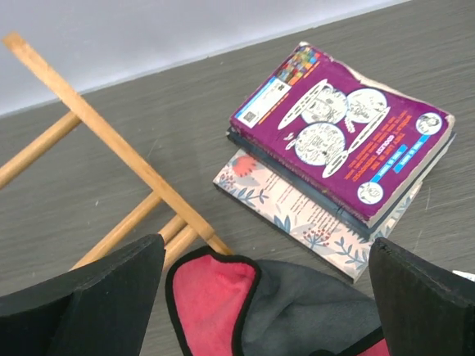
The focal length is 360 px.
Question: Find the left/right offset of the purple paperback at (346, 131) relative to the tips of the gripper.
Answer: Right: 3.2 inches

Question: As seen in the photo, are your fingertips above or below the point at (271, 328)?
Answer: Above

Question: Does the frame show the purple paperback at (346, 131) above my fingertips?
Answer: Yes

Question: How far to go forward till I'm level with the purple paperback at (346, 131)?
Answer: 8.0 inches

